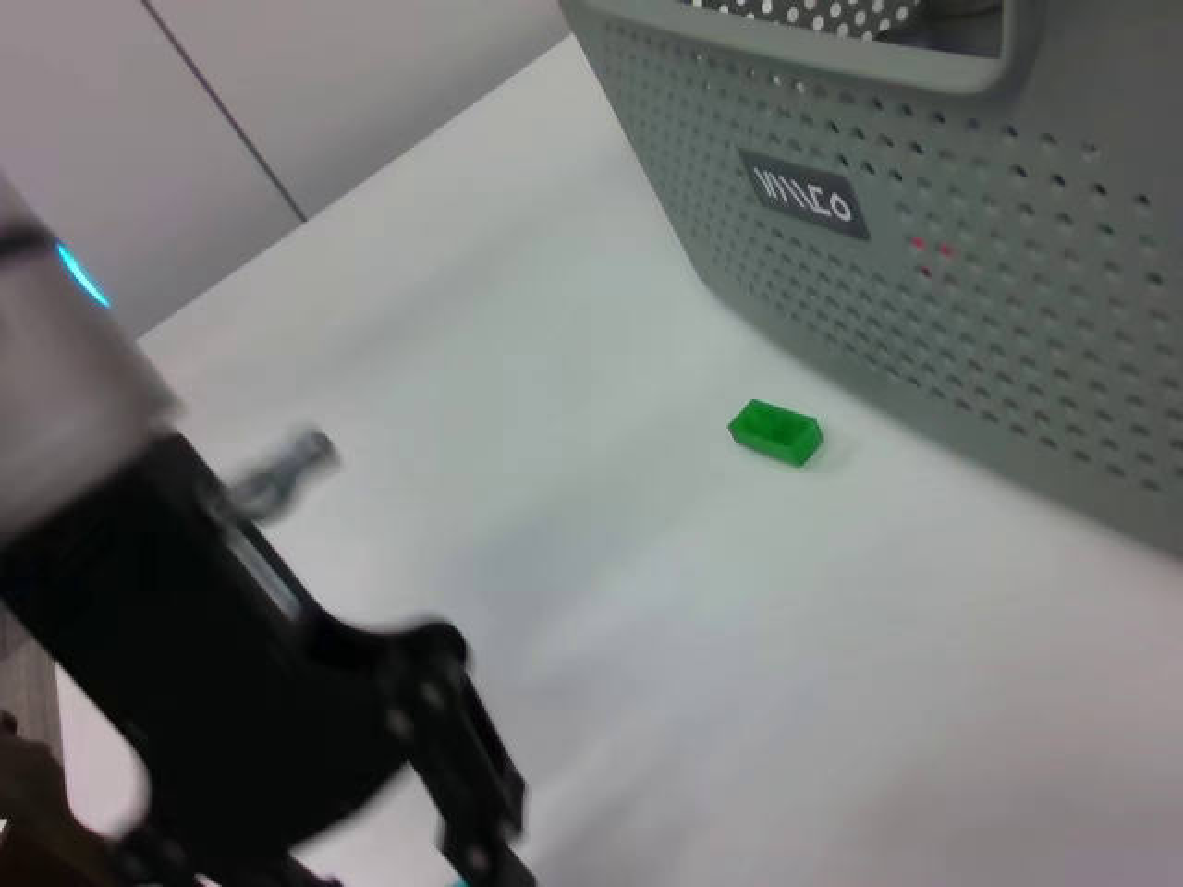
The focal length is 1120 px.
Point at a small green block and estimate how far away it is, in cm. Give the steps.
Position in the image: (786, 435)
Endpoints: (767, 455), (784, 408)
Size in pixels = sqrt((784 - 767)**2 + (455 - 408)**2) = 50 px
Real size ~ 1.8 cm
Distance = focal length * real size / size in pixels = 1120 * 1.8 / 50 = 40.3 cm
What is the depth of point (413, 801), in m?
0.365
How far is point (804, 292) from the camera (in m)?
0.372
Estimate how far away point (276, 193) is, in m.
0.798
